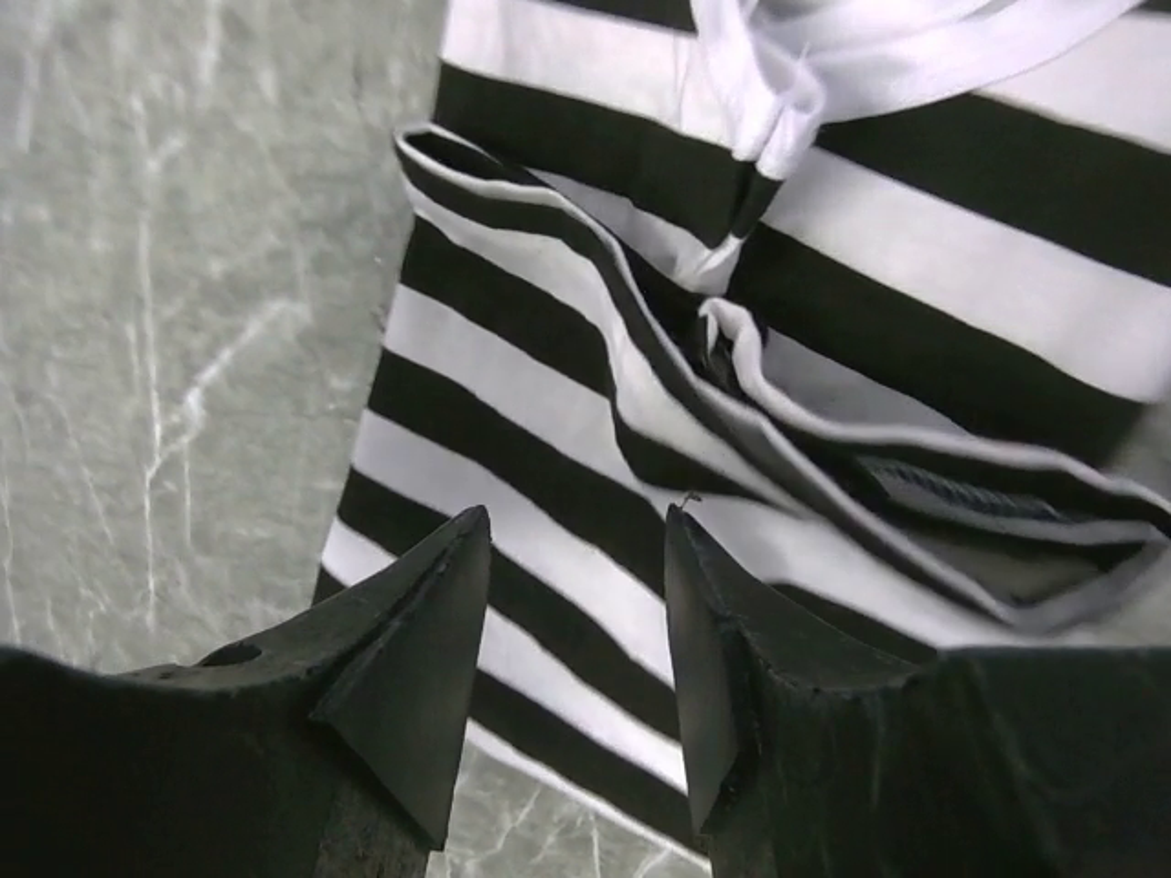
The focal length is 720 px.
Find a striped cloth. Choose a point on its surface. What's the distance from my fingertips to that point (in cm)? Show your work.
Where the fingertips would meet: pixel (574, 525), depth: about 14.9 cm
Striped cloth: pixel (815, 269), depth: about 15.8 cm
Forward = object depth - fingertip depth = 15.8 - 14.9 = 0.9 cm
Right of the fingertips: about 5.3 cm
Down from the fingertips: about -5.5 cm
Distance = sqrt(forward^2 + right^2 + down^2) = sqrt(0.9^2 + 5.3^2 + (-5.5)^2) = 7.7 cm
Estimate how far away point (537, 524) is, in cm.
20.3
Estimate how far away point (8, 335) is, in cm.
36.0
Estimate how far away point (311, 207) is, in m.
0.24
